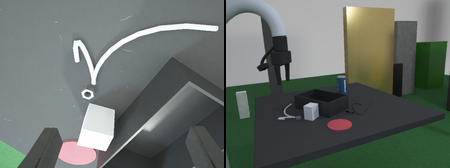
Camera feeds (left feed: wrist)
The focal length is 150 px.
Range to the bin at (174, 121) in cm? Number only.
Answer: 30.0
Work out whether the nut at (87, 94) or the coaster at (76, 153) is the more distant one.
Answer: coaster
the depth at the spot at (207, 37) in cm? Number only.
Answer: 20.9
